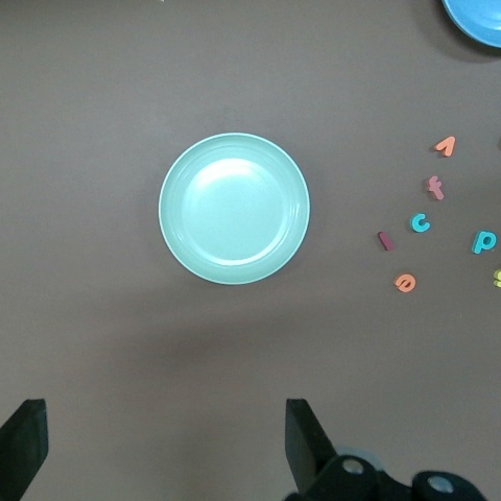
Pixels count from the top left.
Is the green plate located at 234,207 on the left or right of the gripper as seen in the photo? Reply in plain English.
To line up with the green plate located at 234,207, the gripper must shift right.
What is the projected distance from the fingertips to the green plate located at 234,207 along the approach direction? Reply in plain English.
The along-axis distance from the fingertips to the green plate located at 234,207 works out to 15.4 in.
